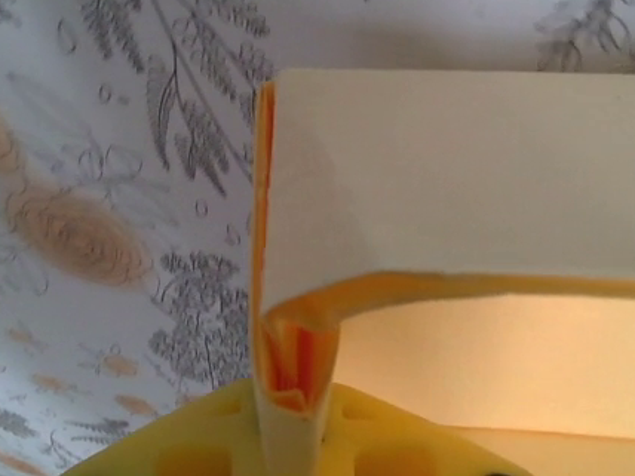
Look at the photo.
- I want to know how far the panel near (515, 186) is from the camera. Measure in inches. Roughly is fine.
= 2
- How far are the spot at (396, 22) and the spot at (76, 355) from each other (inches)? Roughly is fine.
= 7
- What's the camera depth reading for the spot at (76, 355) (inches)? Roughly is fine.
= 9
